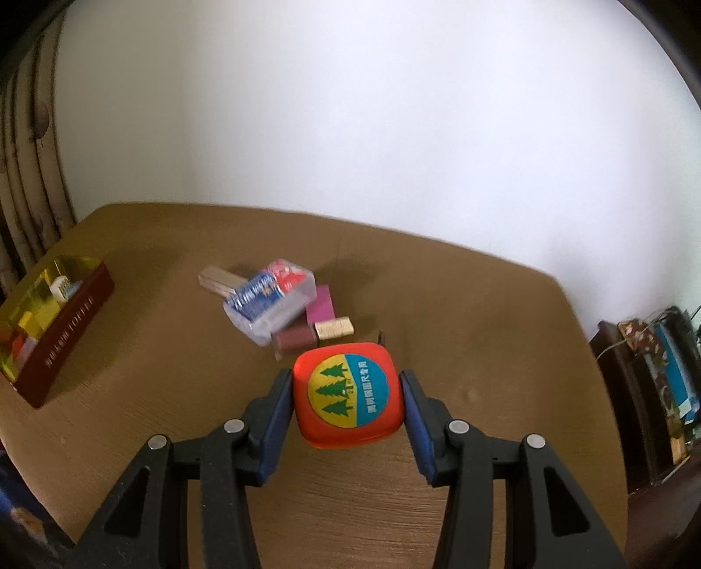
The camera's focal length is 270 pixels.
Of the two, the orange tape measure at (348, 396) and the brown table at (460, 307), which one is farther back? The brown table sits farther back.
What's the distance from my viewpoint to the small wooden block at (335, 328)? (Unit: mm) Estimated at 277 millimetres.
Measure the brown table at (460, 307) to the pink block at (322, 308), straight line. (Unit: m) My estimate is 0.190 metres.
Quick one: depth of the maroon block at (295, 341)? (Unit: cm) Roughly 26.3 centimetres from the viewpoint.
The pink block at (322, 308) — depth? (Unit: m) Its depth is about 0.303 metres.
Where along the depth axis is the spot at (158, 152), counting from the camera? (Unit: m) It's 0.426 metres away.
